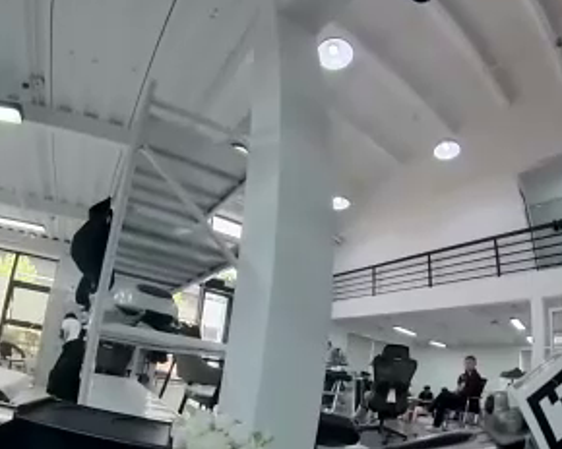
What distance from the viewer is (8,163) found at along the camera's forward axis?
2.71 metres

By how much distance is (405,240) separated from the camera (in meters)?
7.44

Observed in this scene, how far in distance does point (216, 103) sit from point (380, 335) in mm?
7323

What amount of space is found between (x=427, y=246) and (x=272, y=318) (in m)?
7.04

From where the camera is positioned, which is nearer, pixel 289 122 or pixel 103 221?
pixel 103 221

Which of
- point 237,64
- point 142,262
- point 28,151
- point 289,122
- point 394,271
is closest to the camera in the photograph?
point 289,122

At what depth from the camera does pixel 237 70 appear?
205.1cm

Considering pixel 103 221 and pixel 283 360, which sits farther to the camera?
pixel 103 221

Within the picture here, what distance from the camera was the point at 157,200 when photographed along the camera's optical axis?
1739mm

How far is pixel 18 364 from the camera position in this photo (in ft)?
9.35

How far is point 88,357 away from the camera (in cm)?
64.0

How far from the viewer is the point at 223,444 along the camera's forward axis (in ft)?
1.46

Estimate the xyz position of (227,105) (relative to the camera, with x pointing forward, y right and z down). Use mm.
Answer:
(2435, -384, -977)

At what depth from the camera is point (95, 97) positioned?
7.300ft

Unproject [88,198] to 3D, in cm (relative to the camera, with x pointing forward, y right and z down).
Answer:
(360.9, -260.8, -52.3)

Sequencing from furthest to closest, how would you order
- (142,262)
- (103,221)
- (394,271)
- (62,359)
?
(394,271), (142,262), (103,221), (62,359)

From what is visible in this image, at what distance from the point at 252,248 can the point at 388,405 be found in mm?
3282

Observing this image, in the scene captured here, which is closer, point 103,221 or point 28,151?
point 103,221

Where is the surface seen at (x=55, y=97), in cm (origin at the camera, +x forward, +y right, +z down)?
(210.9, -180.6, -127.0)

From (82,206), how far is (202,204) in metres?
3.08

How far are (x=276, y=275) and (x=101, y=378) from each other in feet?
6.90

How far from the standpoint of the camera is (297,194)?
1.04 meters

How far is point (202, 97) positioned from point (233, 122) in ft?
1.10
